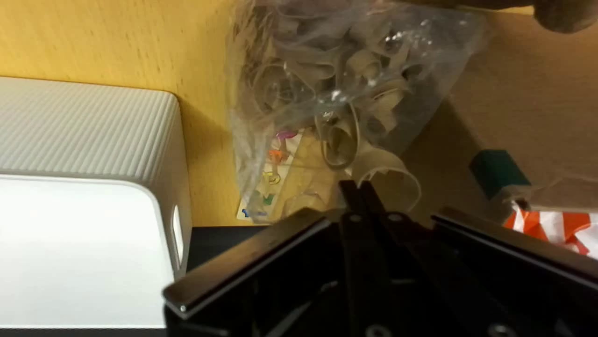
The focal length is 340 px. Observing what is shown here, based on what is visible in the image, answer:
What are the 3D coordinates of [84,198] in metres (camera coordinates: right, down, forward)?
(-0.179, 0.025, 0.287)

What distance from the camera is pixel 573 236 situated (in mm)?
342

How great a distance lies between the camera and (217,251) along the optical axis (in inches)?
23.23

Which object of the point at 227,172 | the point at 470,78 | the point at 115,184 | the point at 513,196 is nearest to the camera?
the point at 513,196

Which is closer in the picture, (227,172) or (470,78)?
(470,78)

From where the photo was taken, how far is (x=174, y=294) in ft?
0.276

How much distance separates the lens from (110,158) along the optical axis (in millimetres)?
297

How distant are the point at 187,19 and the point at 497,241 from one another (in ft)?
1.119

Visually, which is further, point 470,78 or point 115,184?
point 115,184

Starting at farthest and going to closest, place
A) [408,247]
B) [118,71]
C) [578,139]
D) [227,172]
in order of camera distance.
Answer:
[227,172] → [118,71] → [578,139] → [408,247]

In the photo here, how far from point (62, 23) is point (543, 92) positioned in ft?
1.392

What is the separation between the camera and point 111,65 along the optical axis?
14.76 inches

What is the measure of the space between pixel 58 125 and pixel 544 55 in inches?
16.75

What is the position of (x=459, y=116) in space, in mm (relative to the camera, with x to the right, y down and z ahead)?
(94, -31, 201)

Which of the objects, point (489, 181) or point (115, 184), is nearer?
point (489, 181)

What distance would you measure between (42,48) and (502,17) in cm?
46.1

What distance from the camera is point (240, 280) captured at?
90 millimetres

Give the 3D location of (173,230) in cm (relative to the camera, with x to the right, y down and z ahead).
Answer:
(-13.4, 6.6, 36.7)

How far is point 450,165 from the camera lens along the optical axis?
20.5 centimetres

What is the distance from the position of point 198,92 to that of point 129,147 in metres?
0.119

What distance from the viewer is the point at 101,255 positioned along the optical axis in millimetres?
342

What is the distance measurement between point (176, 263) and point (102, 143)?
159mm

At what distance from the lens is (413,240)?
0.352 feet
